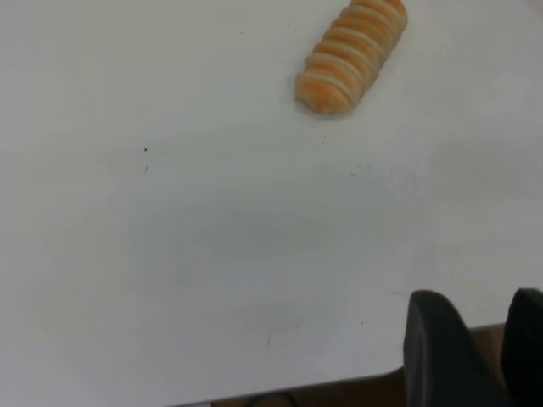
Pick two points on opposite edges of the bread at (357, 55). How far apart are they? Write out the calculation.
Actual size ≈ 6.2 cm
Endpoints: (325, 33), (379, 71)
Size in the image = √((379 − 325)² + (71 − 33)²) = 66 px
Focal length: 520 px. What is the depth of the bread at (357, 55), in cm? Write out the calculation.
Distance = focal length × actual size / size in the image = 520 × 6.2 / 66 = 48.8 cm
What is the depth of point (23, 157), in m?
0.487
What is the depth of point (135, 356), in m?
0.414
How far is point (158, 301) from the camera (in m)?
0.431
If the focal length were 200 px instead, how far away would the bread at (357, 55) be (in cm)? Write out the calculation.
Distance = focal length × actual size / size in the image = 200 × 6.2 / 66 = 18.8 cm
